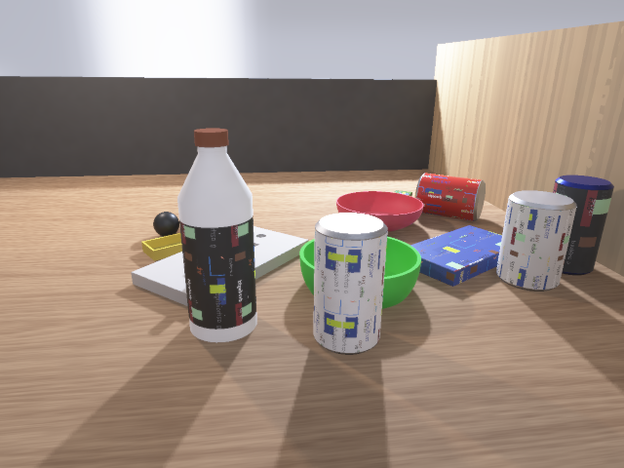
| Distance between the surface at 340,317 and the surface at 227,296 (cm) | 11 cm |
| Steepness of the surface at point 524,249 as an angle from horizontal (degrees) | 90 deg |
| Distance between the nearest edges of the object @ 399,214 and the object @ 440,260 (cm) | 6 cm |
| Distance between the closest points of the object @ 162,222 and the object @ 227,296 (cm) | 24 cm |
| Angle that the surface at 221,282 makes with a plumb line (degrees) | 0 deg |
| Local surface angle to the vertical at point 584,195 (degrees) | 0 deg |
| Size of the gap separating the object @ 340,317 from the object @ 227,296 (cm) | 6 cm |
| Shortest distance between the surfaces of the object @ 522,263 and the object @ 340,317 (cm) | 21 cm |
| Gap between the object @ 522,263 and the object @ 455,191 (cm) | 17 cm |
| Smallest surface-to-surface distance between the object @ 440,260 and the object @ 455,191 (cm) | 6 cm |
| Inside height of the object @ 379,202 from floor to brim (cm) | 3 cm |
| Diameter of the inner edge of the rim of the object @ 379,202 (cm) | 14 cm |
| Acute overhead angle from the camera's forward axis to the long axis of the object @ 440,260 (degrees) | 52 deg |
